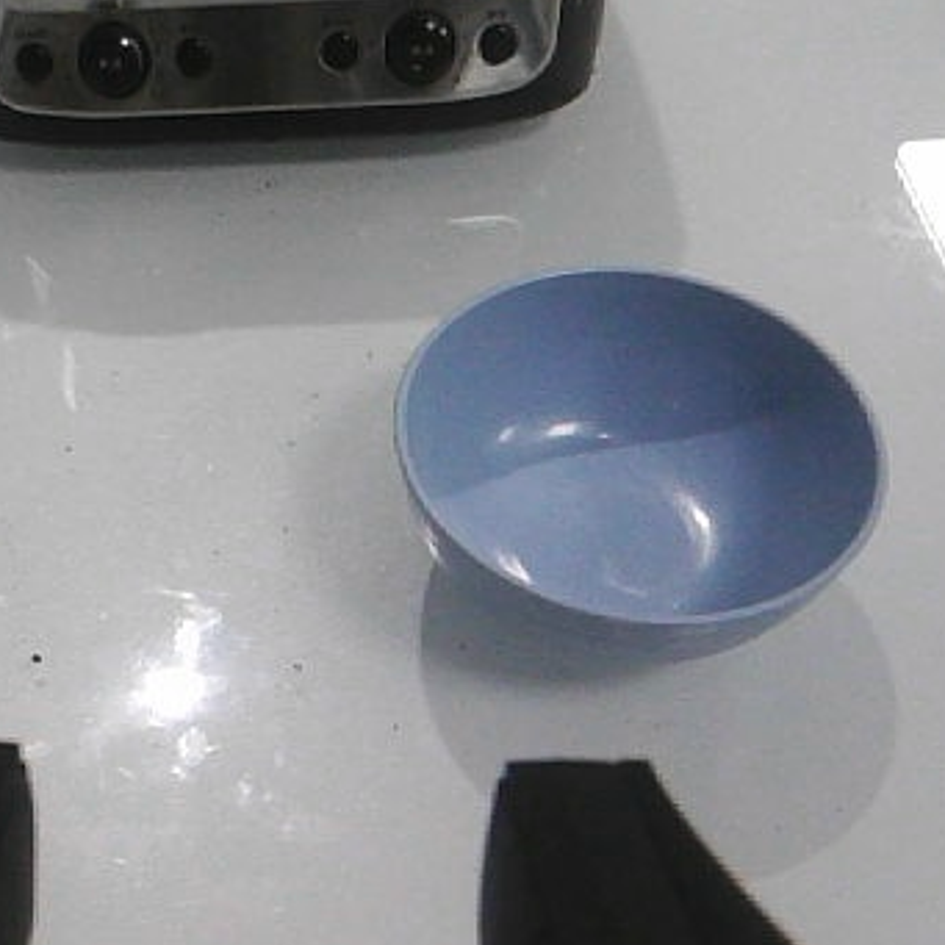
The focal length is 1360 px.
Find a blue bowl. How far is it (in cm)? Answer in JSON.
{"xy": [641, 458], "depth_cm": 44.2}
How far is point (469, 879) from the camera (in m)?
0.361
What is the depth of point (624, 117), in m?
0.563
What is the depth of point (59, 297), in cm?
50.4
